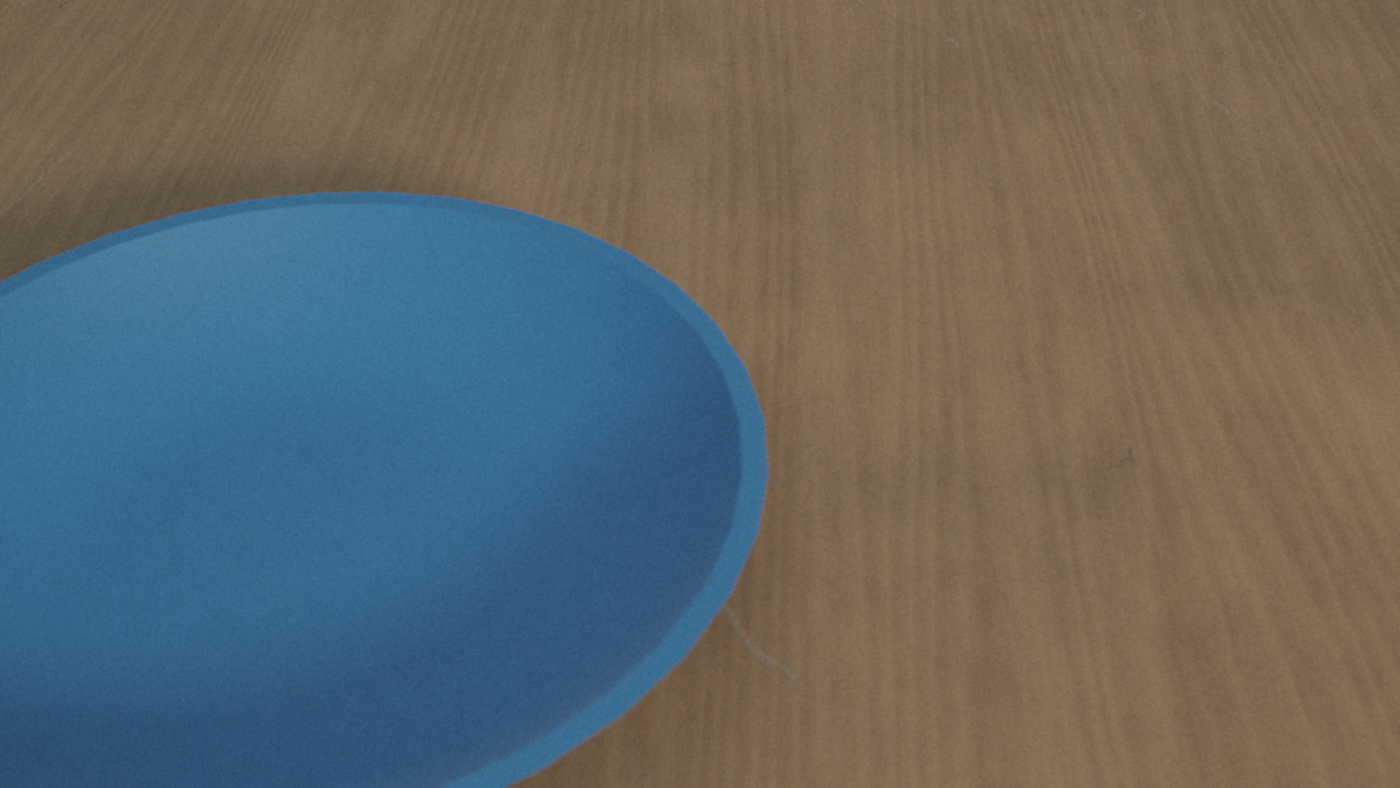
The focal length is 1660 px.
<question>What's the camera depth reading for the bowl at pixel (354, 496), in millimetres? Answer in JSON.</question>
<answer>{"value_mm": 211}</answer>
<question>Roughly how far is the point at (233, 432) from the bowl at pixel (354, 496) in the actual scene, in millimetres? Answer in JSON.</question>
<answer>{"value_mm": 22}</answer>
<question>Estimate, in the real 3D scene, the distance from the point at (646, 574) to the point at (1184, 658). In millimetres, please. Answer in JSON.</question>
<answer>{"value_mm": 64}</answer>
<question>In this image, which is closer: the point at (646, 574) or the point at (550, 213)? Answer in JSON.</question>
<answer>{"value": "point at (646, 574)"}</answer>
